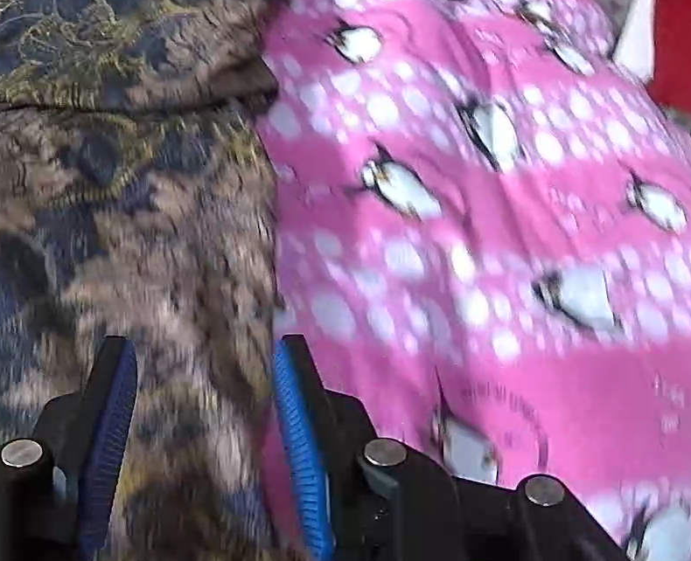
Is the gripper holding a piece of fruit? No, it isn't.
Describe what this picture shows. An open black gripper with blue pads is above two pieces of fabric, a brown and dark blue patterned one on the left and a pink one with penguins and white spots on the right.
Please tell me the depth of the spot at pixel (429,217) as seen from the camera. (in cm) approximately 27.5cm
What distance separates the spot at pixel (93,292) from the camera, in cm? approximately 20.0cm
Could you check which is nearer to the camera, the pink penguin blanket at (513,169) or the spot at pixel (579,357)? the spot at pixel (579,357)
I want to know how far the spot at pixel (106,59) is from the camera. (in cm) approximately 28.5cm
